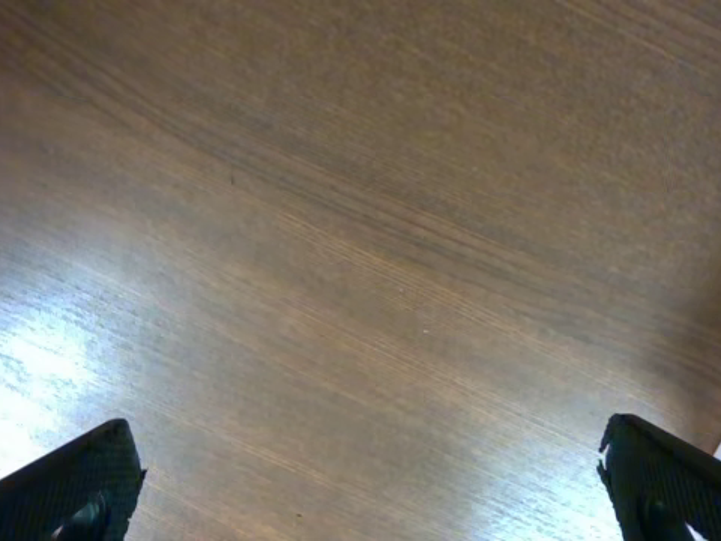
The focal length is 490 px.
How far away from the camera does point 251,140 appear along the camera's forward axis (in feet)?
1.012

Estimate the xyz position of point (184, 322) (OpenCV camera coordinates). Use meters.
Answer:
(-0.120, 0.035, 0.335)

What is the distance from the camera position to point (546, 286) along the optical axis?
0.984 ft

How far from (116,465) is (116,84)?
0.965ft

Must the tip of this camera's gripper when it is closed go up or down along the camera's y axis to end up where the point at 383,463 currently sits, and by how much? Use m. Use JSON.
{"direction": "down", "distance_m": 0.099}

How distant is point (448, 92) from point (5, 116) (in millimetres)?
290

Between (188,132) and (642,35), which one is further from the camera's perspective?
(188,132)

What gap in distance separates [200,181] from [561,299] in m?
0.241

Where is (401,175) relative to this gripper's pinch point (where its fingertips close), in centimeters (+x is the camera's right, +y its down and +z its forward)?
(2.3, -9.2, 20.5)

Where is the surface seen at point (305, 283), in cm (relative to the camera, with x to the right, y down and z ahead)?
(-3.5, 0.8, 31.9)

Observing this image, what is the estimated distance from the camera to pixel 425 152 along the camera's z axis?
0.971 ft

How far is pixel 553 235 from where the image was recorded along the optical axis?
29.4 cm

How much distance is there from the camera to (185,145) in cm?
31.4

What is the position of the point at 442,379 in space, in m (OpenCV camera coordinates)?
(0.054, 0.071, 0.319)

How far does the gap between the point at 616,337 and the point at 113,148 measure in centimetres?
34.4

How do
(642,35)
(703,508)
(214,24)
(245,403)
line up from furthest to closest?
(245,403)
(214,24)
(642,35)
(703,508)

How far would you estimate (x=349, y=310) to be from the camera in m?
0.319

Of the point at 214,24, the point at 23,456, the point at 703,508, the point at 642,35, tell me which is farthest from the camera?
the point at 23,456

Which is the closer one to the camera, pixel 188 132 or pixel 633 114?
pixel 633 114

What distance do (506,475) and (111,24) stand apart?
15.25 inches

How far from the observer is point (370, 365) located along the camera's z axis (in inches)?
12.73

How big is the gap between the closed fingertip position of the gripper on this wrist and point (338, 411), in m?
0.245

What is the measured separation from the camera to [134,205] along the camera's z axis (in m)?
0.325

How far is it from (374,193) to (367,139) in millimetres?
33

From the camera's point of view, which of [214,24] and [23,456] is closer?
[214,24]

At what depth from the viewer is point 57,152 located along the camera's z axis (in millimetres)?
326

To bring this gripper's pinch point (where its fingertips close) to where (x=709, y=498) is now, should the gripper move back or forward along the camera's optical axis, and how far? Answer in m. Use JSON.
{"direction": "back", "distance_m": 0.027}
